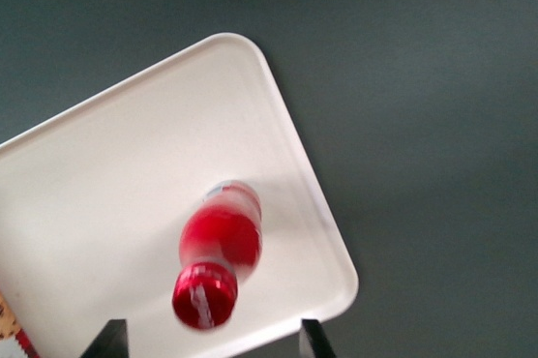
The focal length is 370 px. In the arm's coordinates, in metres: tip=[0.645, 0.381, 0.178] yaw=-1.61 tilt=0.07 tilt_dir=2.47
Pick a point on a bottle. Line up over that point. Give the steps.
Bottle: pixel (221, 237)
Going straight down, the gripper lands at: (210, 327)
Error right in the picture ≈ 0.002 m
Error up in the picture ≈ 0.027 m
Picture right, in the arm's axes = (cos(yaw), sin(yaw)) = (cos(-1.61), sin(-1.61)) = (-0.039, -0.999)
Picture up, in the arm's axes = (-sin(yaw), cos(yaw)) = (0.999, -0.039)
Move = error right × picture right + error up × picture up = 0.002 × (-0.039, -0.999) + 0.027 × (0.999, -0.039) = (0.027, -0.003) m
Target = tip + move = (0.645, 0.381) + (0.027, -0.003) = (0.672, 0.378) m
Distance to move = √(0.027² + (-0.003)²) = 0.027 m
Lined up already (within 0.02 m)? 0.027 ≥ 0.02, so no
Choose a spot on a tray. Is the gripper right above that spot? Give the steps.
Tray: pixel (74, 209)
Going straight down, the gripper lands at: (210, 327)
Error right in the picture ≈ -0.140 m
Error up in the picture ≈ 0.019 m
Picture right, in the arm's axes = (cos(yaw), sin(yaw)) = (cos(-1.61), sin(-1.61)) = (-0.039, -0.999)
Picture up, in the arm's axes = (-sin(yaw), cos(yaw)) = (0.999, -0.039)
Move = error right × picture right + error up × picture up = -0.140 × (-0.039, -0.999) + 0.019 × (0.999, -0.039) = (0.024, 0.139) m
Target = tip + move = (0.645, 0.381) + (0.024, 0.139) = (0.669, 0.520) m
Distance to move = √(0.024² + 0.139²) = 0.141 m
Lined up (within 0.02 m)? 0.141 ≥ 0.02, so no
